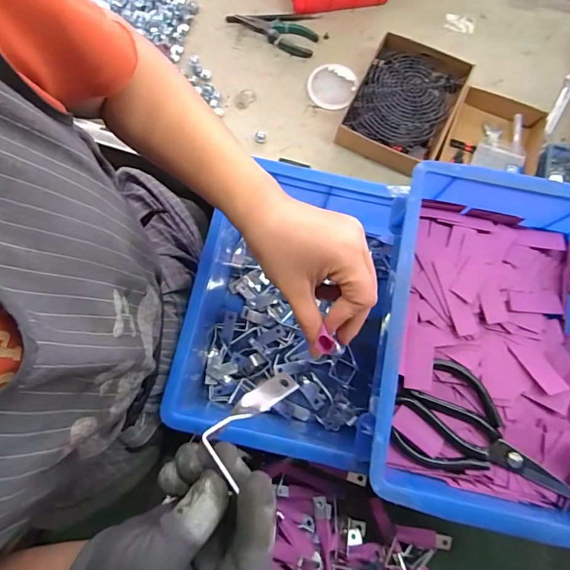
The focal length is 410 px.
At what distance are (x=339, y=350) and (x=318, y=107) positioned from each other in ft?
1.437

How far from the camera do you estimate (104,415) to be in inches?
12.27

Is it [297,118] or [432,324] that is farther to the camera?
[297,118]

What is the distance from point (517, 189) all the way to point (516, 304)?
0.372 ft

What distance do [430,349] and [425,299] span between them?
0.157ft

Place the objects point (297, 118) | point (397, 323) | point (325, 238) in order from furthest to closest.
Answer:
point (297, 118) > point (397, 323) > point (325, 238)

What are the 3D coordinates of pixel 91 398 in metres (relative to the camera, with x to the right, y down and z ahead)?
(-0.139, 0.080, 0.293)

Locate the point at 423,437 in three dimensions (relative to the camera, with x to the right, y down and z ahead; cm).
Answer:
(12.6, 13.8, 39.7)

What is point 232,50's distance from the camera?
0.724 meters

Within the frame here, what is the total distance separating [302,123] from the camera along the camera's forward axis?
0.712m

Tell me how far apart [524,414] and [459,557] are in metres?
0.260

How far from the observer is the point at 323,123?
70.9cm

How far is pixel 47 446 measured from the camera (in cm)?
25.2

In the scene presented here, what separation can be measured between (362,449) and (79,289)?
0.309m

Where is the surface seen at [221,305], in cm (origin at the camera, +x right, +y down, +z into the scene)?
(-8.9, 2.6, 56.4)

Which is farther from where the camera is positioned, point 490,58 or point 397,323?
point 490,58

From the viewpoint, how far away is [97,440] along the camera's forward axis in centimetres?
32.8

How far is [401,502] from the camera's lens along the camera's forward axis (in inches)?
13.31

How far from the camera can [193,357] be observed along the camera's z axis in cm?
53.3

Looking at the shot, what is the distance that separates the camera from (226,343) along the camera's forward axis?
0.541m

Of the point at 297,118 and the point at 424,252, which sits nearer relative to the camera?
the point at 424,252

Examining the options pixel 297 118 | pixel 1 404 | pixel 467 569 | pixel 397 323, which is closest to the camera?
pixel 1 404
